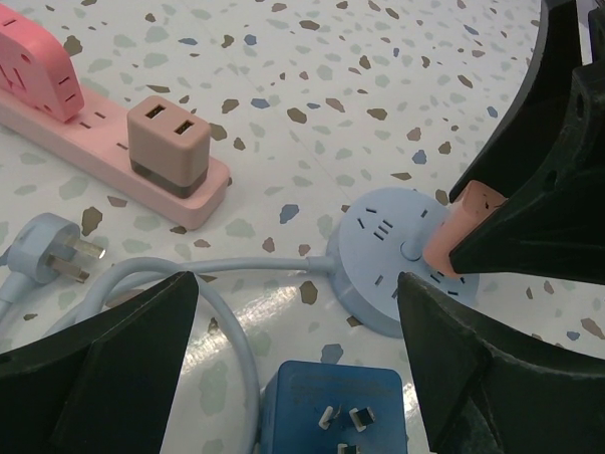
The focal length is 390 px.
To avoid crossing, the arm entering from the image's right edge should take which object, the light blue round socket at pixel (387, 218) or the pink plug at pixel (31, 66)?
The light blue round socket
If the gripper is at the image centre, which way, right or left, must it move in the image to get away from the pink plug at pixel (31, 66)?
Right
